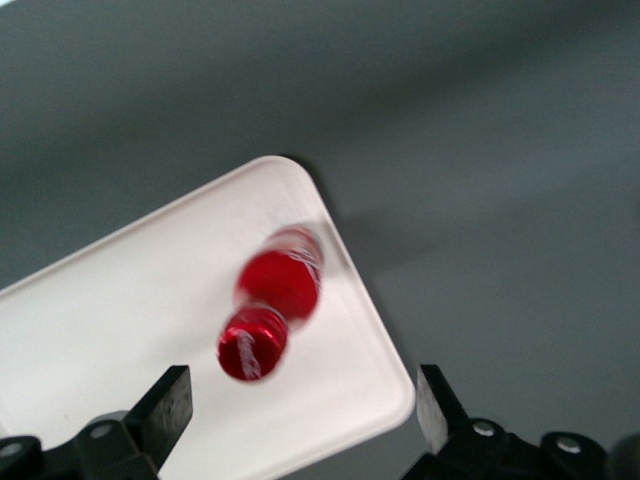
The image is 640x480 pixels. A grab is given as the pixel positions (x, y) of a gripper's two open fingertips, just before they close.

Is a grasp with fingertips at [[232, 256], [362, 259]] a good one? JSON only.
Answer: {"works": false, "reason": "misses"}

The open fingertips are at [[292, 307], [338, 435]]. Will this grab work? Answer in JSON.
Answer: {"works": false, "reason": "finger_hits_object"}

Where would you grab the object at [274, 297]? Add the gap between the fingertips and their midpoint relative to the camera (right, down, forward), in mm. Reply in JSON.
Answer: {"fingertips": [[194, 327], [321, 299]], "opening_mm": 65, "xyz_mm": [-33, 37, 193]}

